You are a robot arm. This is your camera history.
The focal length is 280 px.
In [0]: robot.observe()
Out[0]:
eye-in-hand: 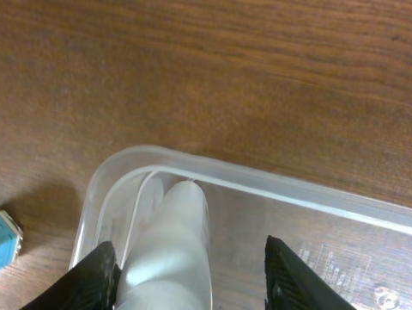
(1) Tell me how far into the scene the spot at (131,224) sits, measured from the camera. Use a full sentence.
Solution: The camera's distance to the spot at (131,224) comes out to 191 mm.
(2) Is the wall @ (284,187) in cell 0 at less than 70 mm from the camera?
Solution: no
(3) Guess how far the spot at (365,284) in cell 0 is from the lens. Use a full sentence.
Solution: The range from the camera to the spot at (365,284) in cell 0 is 184 mm.
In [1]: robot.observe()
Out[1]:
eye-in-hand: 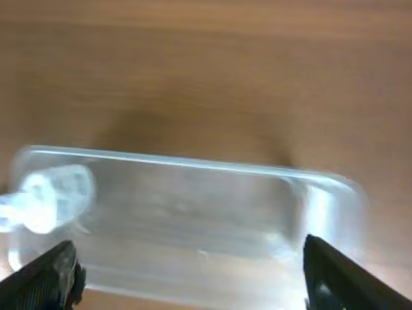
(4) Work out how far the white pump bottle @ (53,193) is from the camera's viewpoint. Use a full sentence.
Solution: The camera sees the white pump bottle @ (53,193) at a depth of 259 mm.
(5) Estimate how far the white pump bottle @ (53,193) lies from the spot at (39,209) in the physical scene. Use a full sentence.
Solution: The direct distance between the spot at (39,209) and the white pump bottle @ (53,193) works out to 20 mm.
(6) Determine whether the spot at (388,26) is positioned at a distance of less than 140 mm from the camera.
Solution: no
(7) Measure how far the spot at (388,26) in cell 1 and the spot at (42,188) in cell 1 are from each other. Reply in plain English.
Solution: Straight-line distance, the spot at (388,26) in cell 1 to the spot at (42,188) in cell 1: 420 mm.
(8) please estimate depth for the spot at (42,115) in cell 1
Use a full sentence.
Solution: The estimated depth of the spot at (42,115) in cell 1 from the camera is 351 mm.
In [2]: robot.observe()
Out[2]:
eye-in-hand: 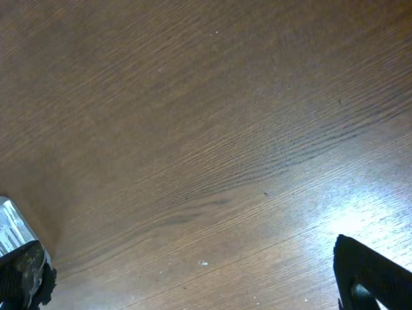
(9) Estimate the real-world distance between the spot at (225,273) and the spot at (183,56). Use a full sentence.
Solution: The direct distance between the spot at (225,273) and the spot at (183,56) works out to 265 mm.
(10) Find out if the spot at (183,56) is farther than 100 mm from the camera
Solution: yes
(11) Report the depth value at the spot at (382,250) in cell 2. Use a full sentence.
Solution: The camera sees the spot at (382,250) in cell 2 at a depth of 345 mm.
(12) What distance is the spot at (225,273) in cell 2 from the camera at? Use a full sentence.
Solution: The image puts the spot at (225,273) in cell 2 at a depth of 353 mm.
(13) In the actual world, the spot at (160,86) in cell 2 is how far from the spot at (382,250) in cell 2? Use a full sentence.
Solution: The distance separating the spot at (160,86) in cell 2 and the spot at (382,250) in cell 2 is roughly 321 mm.
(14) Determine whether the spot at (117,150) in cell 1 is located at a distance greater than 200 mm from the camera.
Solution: yes
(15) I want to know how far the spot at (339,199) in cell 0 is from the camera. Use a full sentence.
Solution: The estimated depth of the spot at (339,199) in cell 0 from the camera is 181 mm.
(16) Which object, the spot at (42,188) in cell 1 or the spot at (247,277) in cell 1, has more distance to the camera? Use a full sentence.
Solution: Measured from the camera, the farther of the spot at (42,188) in cell 1 and the spot at (247,277) in cell 1 is the spot at (247,277) in cell 1.
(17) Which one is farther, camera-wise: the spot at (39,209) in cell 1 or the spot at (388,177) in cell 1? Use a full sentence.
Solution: Between the spot at (388,177) in cell 1 and the spot at (39,209) in cell 1, the one that lies farther from the camera is the spot at (388,177) in cell 1.
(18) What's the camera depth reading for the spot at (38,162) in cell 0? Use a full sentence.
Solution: Measured from the camera, the spot at (38,162) in cell 0 is 193 mm away.
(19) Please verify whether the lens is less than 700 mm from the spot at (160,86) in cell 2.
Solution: yes
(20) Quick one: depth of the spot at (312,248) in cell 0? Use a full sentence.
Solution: The spot at (312,248) in cell 0 has a depth from the camera of 185 mm.
